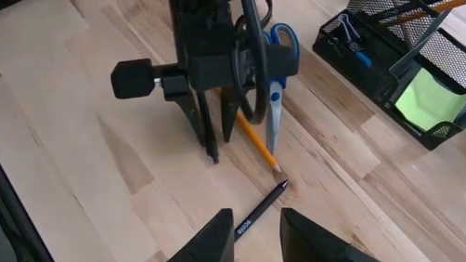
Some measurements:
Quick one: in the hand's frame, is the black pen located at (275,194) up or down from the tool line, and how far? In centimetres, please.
9.3 down
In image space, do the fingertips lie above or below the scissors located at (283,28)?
below
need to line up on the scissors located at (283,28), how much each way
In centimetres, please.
6.0 to the right and 8.9 up
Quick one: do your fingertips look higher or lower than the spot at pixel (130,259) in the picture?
higher
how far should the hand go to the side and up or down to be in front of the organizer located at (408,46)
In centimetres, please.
20.9 to the right and 6.5 up
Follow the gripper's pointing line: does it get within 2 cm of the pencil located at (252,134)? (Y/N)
N
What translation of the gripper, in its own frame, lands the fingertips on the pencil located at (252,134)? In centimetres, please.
1.3 to the right, 3.5 down and 26.1 forward
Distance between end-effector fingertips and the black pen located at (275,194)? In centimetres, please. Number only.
23.6
